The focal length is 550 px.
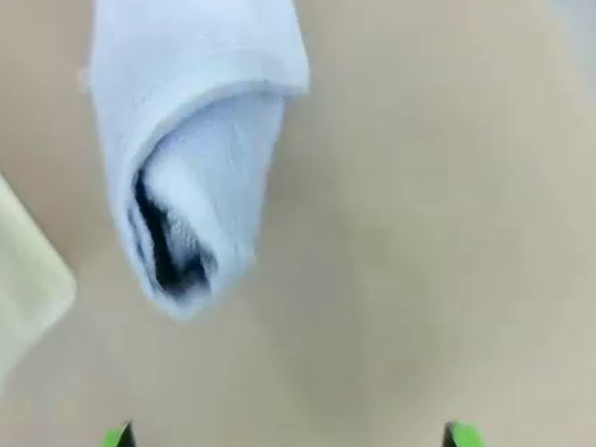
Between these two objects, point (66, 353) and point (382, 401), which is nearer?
point (66, 353)

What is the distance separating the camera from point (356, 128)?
0.31 meters

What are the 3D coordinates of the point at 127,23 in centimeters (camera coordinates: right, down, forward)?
(-4.9, -6.0, 15.3)

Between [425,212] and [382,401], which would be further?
[382,401]

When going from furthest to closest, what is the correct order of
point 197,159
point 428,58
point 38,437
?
point 38,437 > point 428,58 > point 197,159

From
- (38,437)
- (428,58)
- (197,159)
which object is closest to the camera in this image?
(197,159)

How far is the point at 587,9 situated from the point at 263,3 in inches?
50.91

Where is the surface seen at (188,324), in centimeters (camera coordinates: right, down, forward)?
(-6.5, 5.9, 32.0)

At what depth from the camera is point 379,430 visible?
352mm

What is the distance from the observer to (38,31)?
27.3 centimetres

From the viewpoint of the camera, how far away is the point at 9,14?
269 millimetres

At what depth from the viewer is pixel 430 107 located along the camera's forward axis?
30.9cm

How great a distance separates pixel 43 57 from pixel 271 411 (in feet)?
0.84

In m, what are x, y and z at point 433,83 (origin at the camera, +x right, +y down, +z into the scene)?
(0.077, -0.081, 0.306)

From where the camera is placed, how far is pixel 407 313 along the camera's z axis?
33.5cm

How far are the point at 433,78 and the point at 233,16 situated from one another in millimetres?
177

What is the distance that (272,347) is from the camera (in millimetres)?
330

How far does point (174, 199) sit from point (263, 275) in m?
0.20

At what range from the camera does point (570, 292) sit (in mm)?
346

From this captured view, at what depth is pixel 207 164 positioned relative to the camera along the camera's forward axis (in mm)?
127

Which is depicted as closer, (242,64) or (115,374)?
(242,64)

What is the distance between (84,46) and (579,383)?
399 millimetres

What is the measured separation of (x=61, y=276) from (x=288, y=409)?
0.16 m
